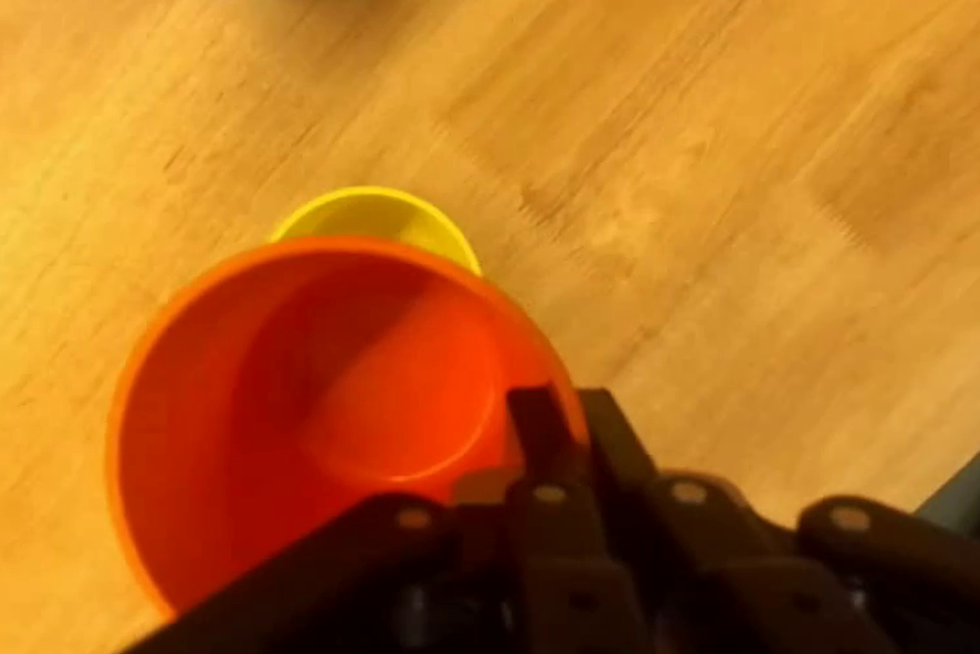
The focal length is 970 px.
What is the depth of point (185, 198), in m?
0.40
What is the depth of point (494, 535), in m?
0.13
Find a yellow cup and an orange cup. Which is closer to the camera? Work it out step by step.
Yellow cup: pixel (358, 210), depth ≈ 37.6 cm
Orange cup: pixel (322, 373), depth ≈ 22.5 cm
Compare the depths: 22.5 < 37.6
Answer: orange cup
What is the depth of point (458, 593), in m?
0.12
